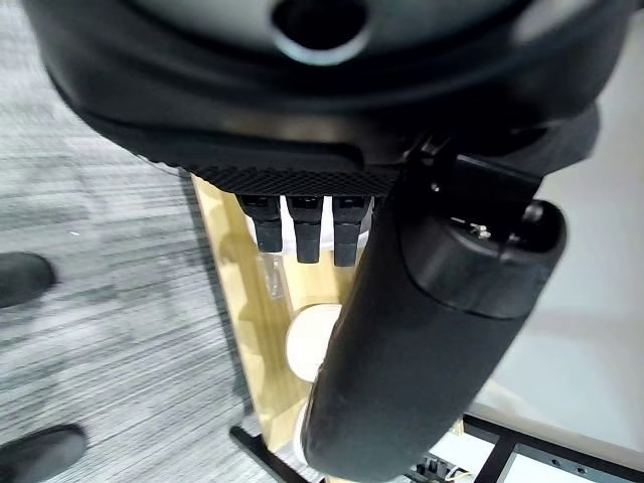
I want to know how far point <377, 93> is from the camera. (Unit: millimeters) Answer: 46 millimeters.
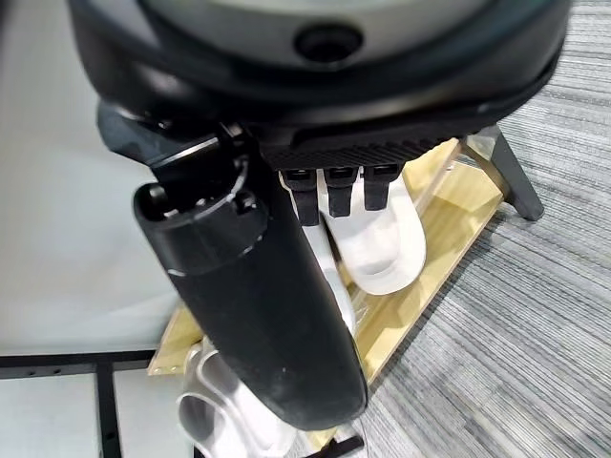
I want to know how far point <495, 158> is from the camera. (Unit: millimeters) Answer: 284 millimeters.
